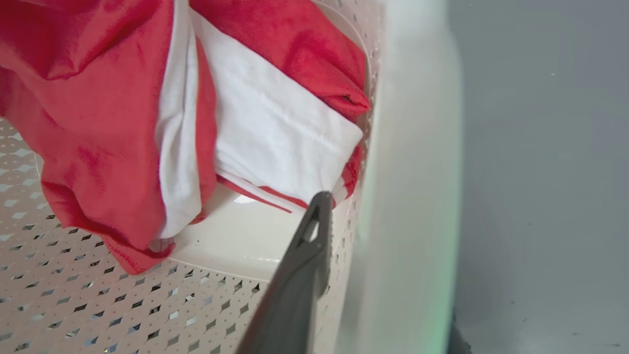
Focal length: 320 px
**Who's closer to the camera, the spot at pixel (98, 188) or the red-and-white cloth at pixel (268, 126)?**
red-and-white cloth at pixel (268, 126)

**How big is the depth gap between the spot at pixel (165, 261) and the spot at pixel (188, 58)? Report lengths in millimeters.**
73

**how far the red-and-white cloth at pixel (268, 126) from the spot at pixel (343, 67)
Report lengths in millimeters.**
51

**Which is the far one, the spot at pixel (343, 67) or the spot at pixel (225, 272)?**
spot at pixel (225, 272)

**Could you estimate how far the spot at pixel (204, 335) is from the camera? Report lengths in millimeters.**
198

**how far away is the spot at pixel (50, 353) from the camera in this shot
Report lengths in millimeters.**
178

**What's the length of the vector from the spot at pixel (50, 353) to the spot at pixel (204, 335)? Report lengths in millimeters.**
78

